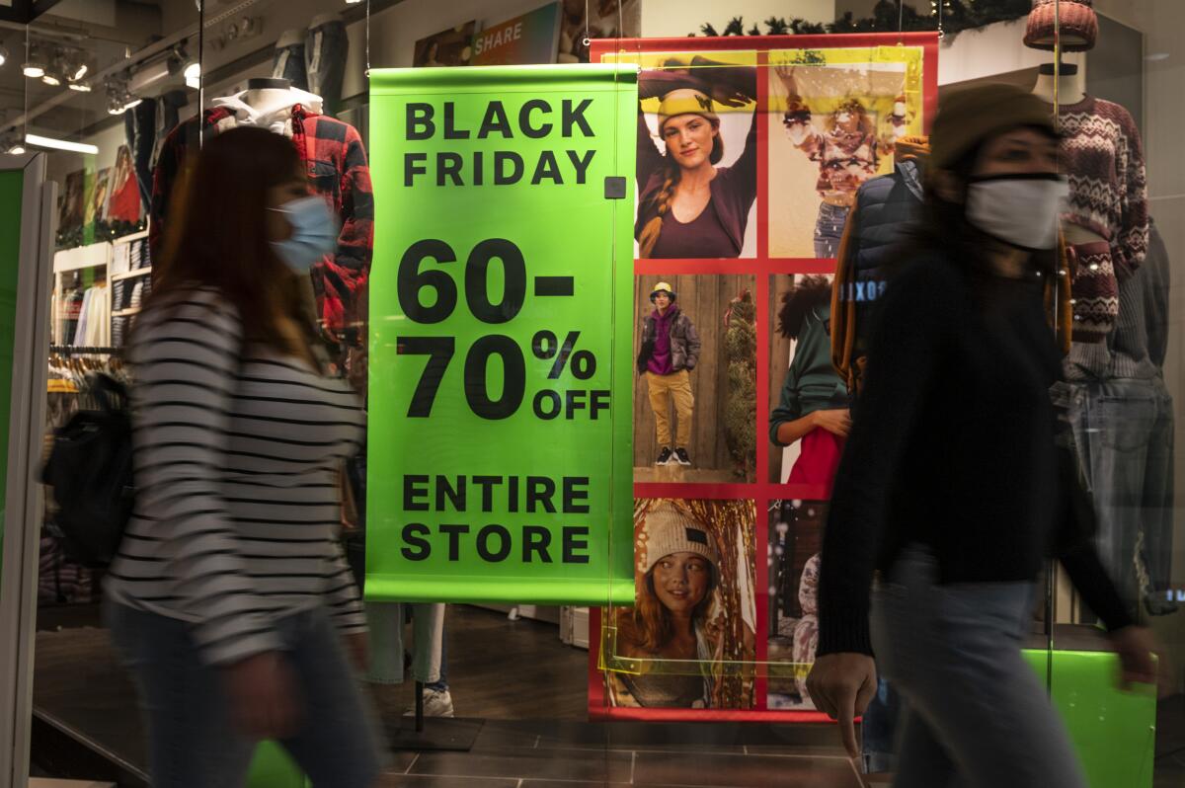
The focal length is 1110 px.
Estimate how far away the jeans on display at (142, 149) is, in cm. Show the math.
Endpoints: (146, 98), (146, 213)
Actual size ≈ 33.6 cm
Size in pixels = 213 - 98 = 115 px
Distance from the camera = focal length * actual size / size in pixels = 1110 * 33.6 / 115 = 324.3 cm
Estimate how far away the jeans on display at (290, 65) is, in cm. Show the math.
Endpoints: (297, 42), (298, 87)
Actual size ≈ 12.2 cm
Size in pixels = sqrt((298 - 297)^2 + (87 - 42)^2) = 45 px
Distance from the camera = focal length * actual size / size in pixels = 1110 * 12.2 / 45 = 300.9 cm
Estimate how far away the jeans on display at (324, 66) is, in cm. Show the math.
Endpoints: (340, 18), (328, 113)
Actual size ≈ 25.7 cm
Size in pixels = sqrt((340 - 328)^2 + (113 - 18)^2) = 96 px
Distance from the camera = focal length * actual size / size in pixels = 1110 * 25.7 / 96 = 297.2 cm
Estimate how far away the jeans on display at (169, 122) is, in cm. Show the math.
Endpoints: (187, 91), (153, 160)
Actual size ≈ 21.8 cm
Size in pixels = sqrt((187 - 153)^2 + (160 - 91)^2) = 77 px
Distance from the camera = focal length * actual size / size in pixels = 1110 * 21.8 / 77 = 314.3 cm
